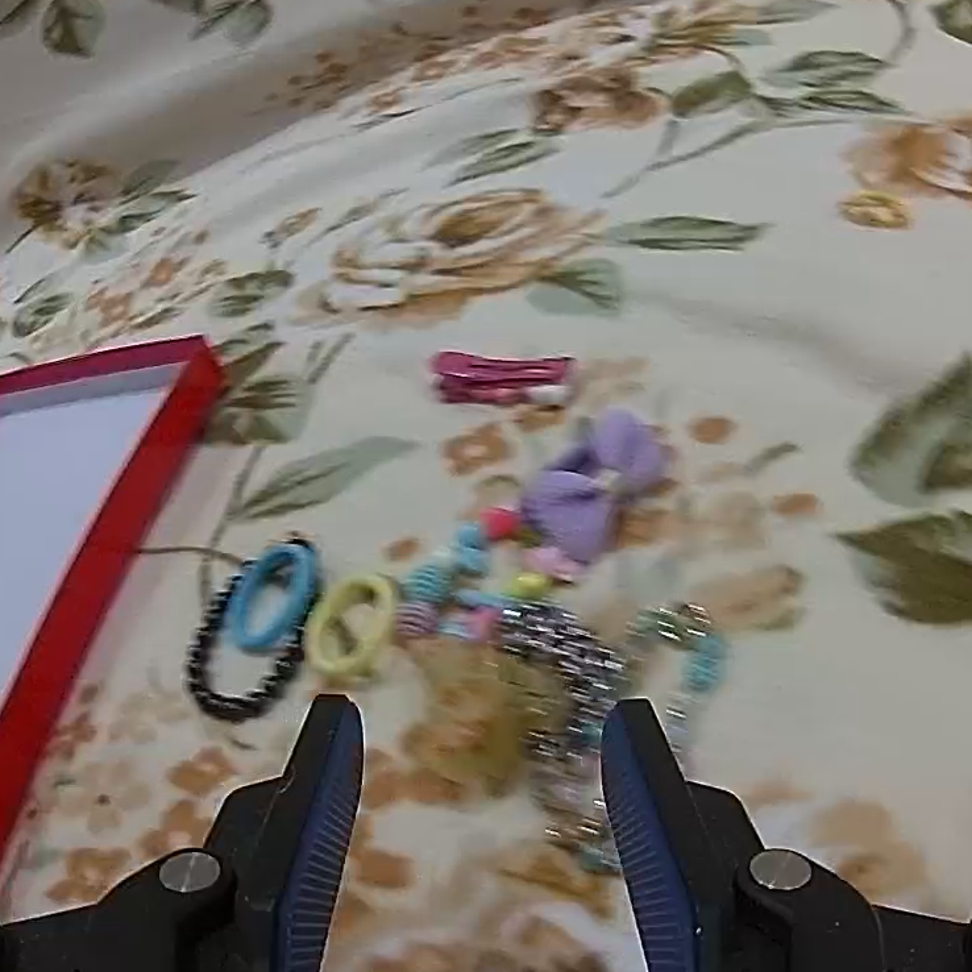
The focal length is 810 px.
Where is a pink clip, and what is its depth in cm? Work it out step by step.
Location: (489, 381)
Edges: (435, 375), (567, 383)
Size in the image = sqrt((567 - 435)^2 + (383 - 375)^2) = 132 px
Actual size: about 5.3 cm
Distance = focal length * actual size / size in the image = 810 * 5.3 / 132 = 32.5 cm
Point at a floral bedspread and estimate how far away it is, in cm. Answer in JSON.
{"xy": [854, 41], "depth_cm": 40.9}
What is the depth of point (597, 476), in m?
0.248
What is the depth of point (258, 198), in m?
0.504
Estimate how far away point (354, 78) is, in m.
0.548
